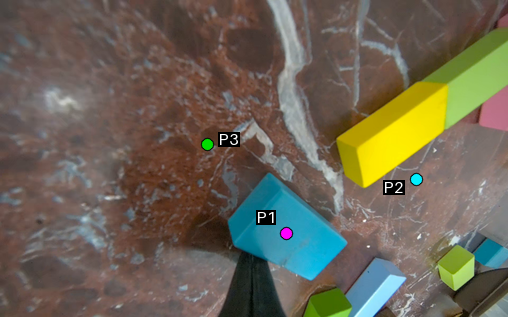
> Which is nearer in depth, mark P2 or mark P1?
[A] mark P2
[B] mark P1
[B] mark P1
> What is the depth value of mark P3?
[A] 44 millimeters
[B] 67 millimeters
[B] 67 millimeters
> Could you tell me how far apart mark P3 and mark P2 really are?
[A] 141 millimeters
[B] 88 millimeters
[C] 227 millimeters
[A] 141 millimeters
